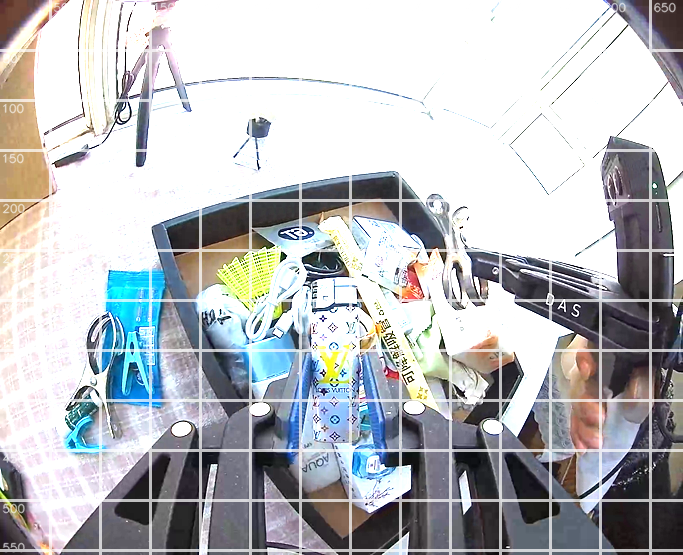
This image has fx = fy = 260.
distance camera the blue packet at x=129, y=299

7in.

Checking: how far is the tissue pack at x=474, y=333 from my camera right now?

8in.

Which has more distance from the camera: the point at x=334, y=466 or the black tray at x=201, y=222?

The black tray at x=201, y=222.

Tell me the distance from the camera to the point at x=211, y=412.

7in.

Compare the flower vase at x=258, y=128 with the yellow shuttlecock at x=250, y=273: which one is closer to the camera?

The yellow shuttlecock.

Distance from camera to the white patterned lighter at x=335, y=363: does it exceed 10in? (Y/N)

N.

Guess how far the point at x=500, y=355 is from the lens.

9in.

